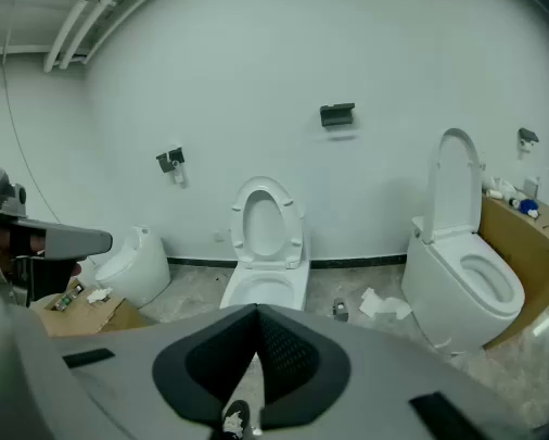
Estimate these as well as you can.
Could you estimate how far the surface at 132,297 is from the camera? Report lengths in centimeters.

95 centimeters.

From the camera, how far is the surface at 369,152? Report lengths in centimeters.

It's roughly 82 centimeters from the lens.

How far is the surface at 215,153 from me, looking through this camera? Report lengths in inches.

Maybe 38 inches.

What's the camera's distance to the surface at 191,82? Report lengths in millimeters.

About 763 millimeters from the camera.

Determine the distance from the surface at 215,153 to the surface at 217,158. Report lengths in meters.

Roughly 0.03 meters.

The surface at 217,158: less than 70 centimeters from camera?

no

